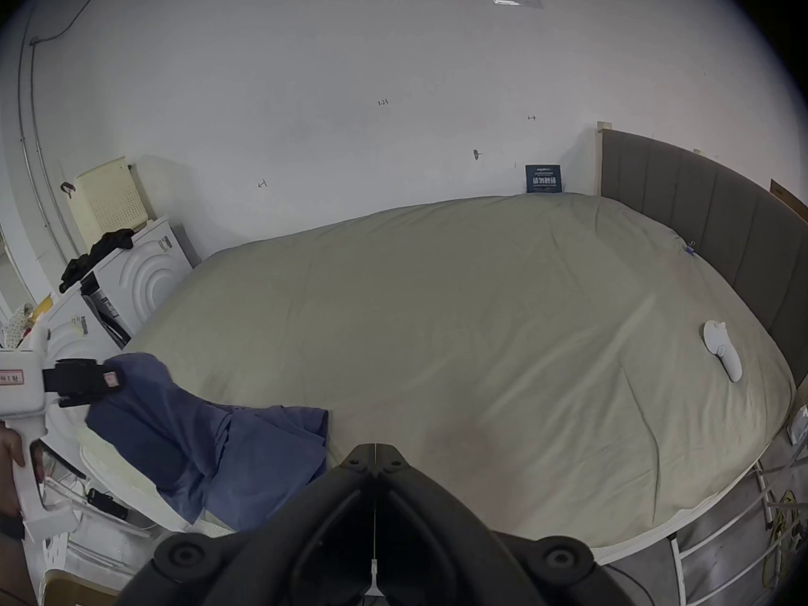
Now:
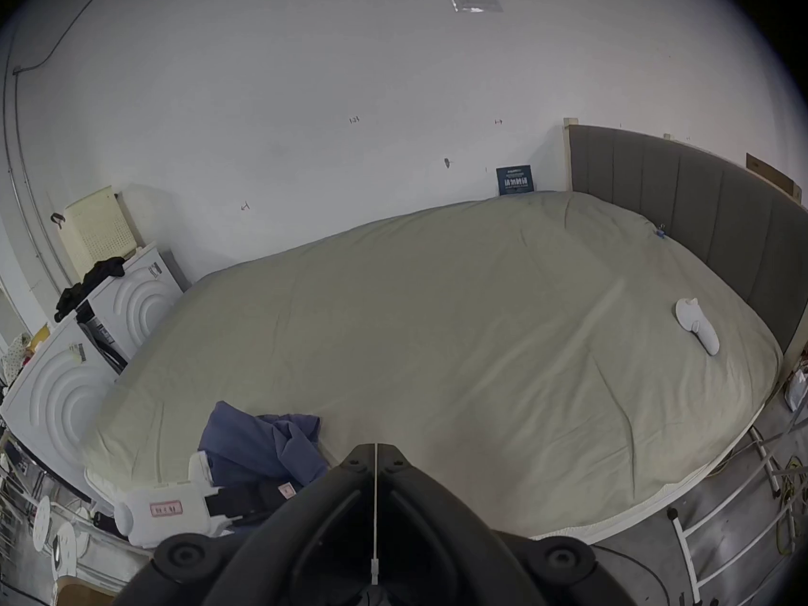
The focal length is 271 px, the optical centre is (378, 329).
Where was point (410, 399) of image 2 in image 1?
[435, 403]
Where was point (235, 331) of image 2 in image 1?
[245, 313]
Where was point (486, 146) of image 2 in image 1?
[516, 141]
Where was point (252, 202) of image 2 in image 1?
[269, 180]
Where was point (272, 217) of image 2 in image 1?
[289, 197]
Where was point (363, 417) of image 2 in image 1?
[382, 419]
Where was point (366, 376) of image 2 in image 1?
[386, 373]
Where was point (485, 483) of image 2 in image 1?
[511, 501]
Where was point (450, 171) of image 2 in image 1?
[478, 163]
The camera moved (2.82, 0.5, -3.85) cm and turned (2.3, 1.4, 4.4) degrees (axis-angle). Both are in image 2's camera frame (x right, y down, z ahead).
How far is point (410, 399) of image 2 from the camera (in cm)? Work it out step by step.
Same point in image 1: (435, 403)
Lens distortion: small
With the camera's turn undone = (435, 403) rotated by (-2.3, -1.4, -4.4) degrees = (435, 410)
Disparity in x = 435 - 410 = 25 px
Pixels from centre = 435 - 378 = 57 px
Depth = (focal length * move right - pixels from centre * move ahead) / disparity = (271 * 2.82 - 57 * (-3.85)) / 25 = (764.22 - (-219.45)) / 25 = 983.67 / 25 = 39.3 cm
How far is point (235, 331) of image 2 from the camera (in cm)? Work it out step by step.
Same point in image 1: (245, 313)
Lens distortion: too large to triangulate
Estimated depth: about 69.9 cm
